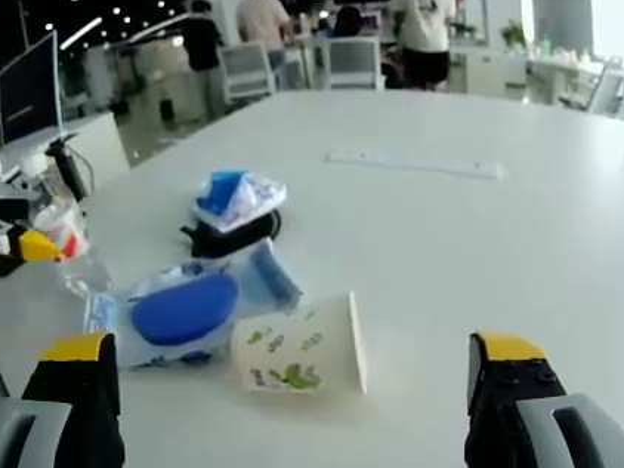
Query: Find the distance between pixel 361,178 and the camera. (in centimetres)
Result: It's 46.3 centimetres away.
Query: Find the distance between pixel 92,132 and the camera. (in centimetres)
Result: It's 153.7 centimetres away.
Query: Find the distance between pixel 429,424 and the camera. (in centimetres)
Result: It's 17.2 centimetres away.
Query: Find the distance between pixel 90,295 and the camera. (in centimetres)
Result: It's 26.9 centimetres away.
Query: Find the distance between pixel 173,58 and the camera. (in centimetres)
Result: It's 431.8 centimetres away.
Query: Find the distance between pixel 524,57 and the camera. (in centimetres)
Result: It's 220.1 centimetres away.
